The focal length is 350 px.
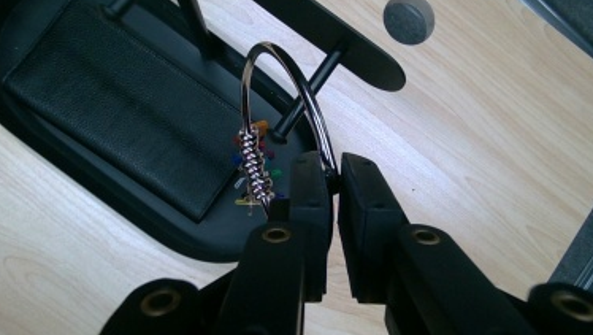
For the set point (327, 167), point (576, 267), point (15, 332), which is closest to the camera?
point (327, 167)

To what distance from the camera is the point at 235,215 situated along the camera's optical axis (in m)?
0.293

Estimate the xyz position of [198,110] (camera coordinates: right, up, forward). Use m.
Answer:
(-0.083, 0.049, 0.296)

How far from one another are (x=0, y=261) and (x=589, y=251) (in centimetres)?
134.6

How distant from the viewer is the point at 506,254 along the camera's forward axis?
1.030ft

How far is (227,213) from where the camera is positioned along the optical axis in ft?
0.960

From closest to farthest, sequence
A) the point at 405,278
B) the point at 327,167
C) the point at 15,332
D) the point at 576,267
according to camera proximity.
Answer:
the point at 405,278, the point at 327,167, the point at 15,332, the point at 576,267

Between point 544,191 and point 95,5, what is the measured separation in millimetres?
435

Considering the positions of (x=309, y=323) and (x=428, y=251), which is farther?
(x=309, y=323)

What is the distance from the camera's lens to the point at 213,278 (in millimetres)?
291

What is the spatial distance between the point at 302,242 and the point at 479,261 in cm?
30.1

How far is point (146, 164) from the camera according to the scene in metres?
0.286

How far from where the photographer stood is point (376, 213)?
0.258 feet

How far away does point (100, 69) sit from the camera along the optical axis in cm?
29.2

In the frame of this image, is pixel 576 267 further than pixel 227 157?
Yes

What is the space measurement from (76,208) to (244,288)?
0.937 feet

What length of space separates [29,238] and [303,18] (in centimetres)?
29.1

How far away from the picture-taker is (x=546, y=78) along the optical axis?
326mm

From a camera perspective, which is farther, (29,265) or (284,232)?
(29,265)

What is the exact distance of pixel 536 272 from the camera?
1.035ft

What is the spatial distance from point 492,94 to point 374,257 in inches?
12.02

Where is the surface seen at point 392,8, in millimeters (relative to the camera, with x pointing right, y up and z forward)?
(89, 147, 317)

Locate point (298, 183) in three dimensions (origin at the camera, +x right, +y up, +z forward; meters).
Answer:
(0.001, -0.004, 0.093)
